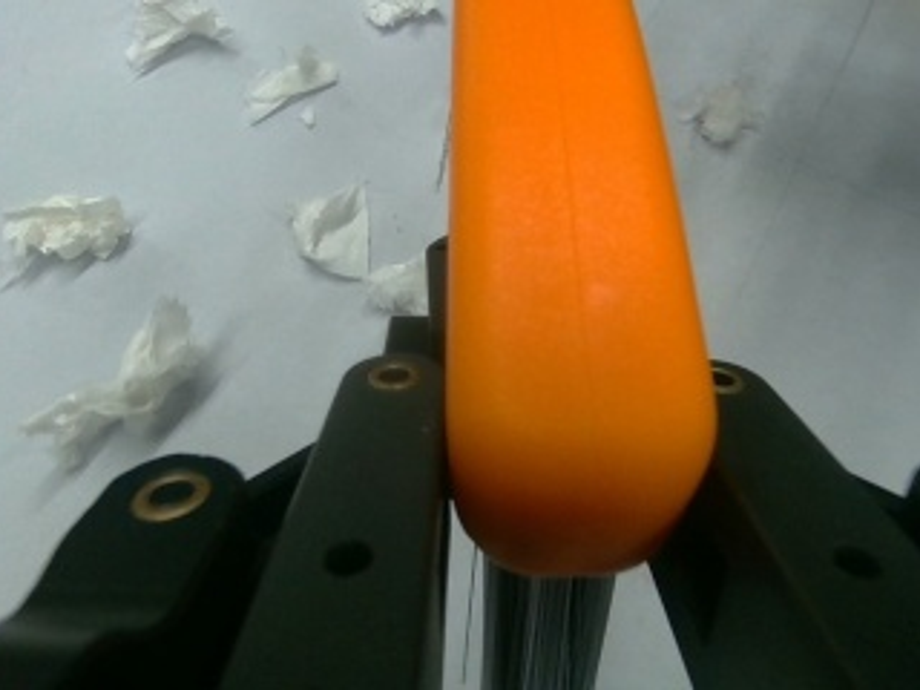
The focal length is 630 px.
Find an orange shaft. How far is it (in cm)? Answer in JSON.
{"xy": [582, 395], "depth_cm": 6.7}
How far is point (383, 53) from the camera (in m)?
0.282
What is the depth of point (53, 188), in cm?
23.6
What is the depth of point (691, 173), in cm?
26.3
